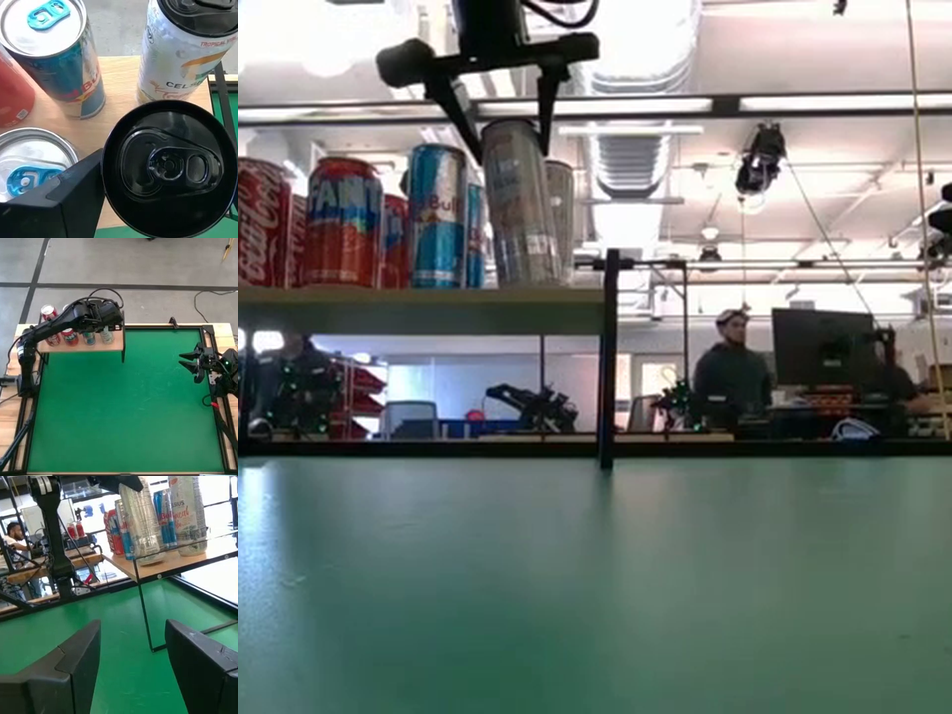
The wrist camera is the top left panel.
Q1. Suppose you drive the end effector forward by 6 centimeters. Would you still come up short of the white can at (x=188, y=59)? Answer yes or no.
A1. no

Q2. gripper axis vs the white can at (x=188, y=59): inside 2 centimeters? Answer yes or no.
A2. no

